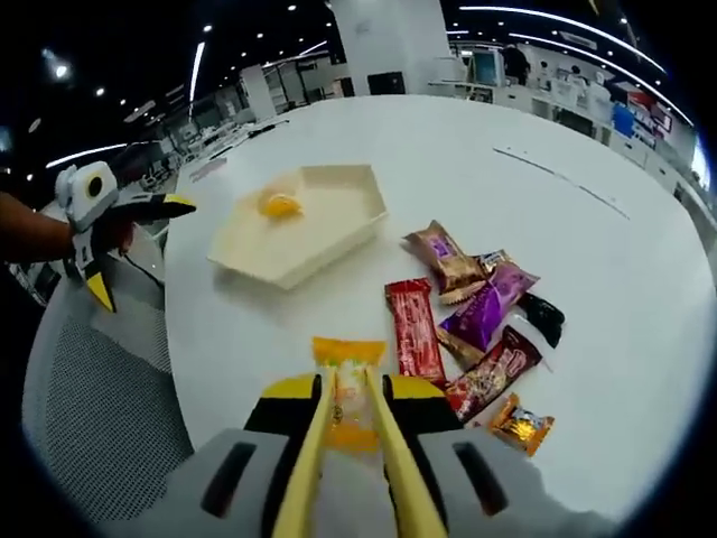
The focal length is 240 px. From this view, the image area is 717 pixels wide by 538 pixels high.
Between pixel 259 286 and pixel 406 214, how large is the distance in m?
0.172

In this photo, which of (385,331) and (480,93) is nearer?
(385,331)

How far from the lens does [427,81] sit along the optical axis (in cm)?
205.1

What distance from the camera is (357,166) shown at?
28.3 centimetres

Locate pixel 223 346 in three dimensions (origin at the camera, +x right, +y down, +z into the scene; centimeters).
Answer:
(-11.7, 6.7, 18.1)

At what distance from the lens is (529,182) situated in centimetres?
25.5

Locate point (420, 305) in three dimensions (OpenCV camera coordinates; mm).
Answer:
(45, 23, 157)

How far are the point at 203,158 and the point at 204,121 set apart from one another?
562.9cm

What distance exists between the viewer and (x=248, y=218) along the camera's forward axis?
0.975ft

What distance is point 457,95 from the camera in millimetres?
2206

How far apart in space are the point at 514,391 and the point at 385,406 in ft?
0.329

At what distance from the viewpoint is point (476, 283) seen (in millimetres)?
162

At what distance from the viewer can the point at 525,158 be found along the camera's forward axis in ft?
0.991

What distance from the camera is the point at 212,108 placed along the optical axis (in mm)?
4194

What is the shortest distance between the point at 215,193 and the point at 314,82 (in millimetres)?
6212

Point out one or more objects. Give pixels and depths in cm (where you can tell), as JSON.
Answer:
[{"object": "orange-wrapped snack", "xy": [351, 395]}, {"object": "container", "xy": [336, 224], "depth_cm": 25.3}]

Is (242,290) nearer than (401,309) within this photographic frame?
No

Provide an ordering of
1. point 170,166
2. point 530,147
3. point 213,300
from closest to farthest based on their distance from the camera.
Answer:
point 213,300 → point 530,147 → point 170,166
